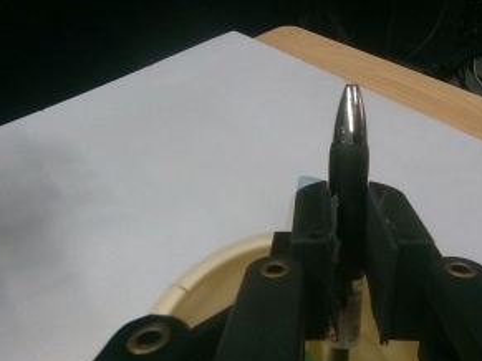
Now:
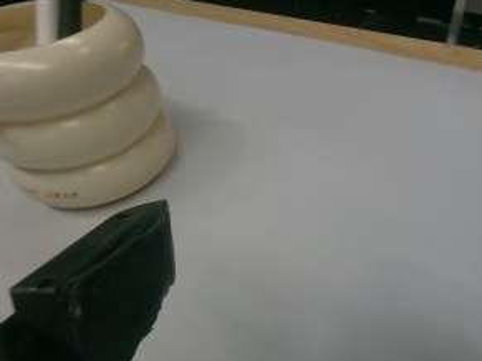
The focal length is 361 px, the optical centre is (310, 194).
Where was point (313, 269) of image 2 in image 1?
out of view
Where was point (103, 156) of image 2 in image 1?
out of view
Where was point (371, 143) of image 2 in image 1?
out of view
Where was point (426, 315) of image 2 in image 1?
out of view
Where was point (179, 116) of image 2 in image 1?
hidden
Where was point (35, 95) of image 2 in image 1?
out of view
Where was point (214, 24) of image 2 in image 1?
[412, 116]
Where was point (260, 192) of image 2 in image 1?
out of view
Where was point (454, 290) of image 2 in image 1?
out of view
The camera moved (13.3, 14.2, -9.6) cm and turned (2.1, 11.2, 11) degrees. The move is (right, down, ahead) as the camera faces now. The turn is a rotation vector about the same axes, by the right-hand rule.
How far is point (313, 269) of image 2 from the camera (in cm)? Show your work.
In image 1: out of view, so can't triangulate
Estimated depth: about 19.3 cm
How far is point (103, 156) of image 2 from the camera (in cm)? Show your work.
In image 1: out of view, so can't triangulate
Estimated depth: about 20.4 cm
